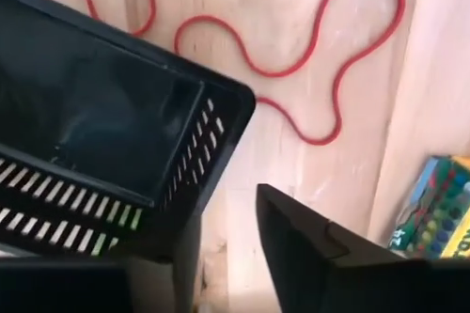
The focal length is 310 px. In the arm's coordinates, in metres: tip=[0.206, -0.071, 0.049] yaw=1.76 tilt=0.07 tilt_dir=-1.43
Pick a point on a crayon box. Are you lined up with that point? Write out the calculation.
Crayon box: pixel (454, 211)
Going straight down, the gripper lands at: (229, 140)
Gap right in the image ≈ 0.123 m
Gap up in the image ≈ -0.035 m
Image right, in the arm's axes = (cos(yaw), sin(yaw)) = (cos(1.76), sin(1.76)) = (-0.188, 0.982)
Image up, in the arm's axes = (-sin(yaw), cos(yaw)) = (-0.982, -0.188)
Move = gap right * image right + gap up * image up = 0.123 * (-0.188, 0.982) + (-0.035) * (-0.982, -0.188) = (0.011, 0.127) m
Target = tip + move = (0.206, -0.071) + (0.011, 0.127) = (0.217, 0.056) m
Distance to move = sqrt(0.011^2 + 0.127^2) = 0.127 m
Lined up (within 0.02 m)? 0.127 >= 0.02, so no
